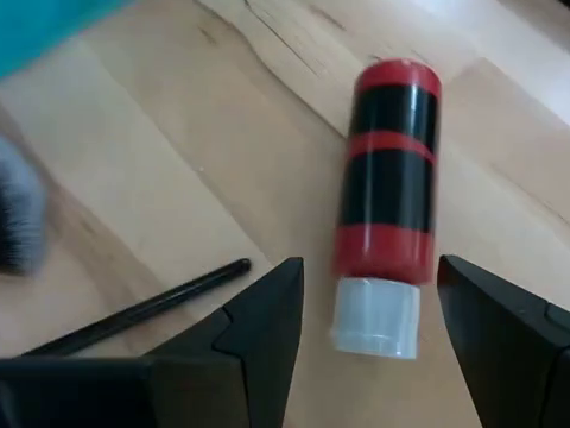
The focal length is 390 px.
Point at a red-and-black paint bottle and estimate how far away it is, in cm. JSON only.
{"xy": [391, 196], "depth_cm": 12.0}
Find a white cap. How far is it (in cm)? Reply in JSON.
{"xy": [377, 320], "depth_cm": 11.4}
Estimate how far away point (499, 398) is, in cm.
7.9
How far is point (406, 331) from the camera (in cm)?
11.7
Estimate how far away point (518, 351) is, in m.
0.073
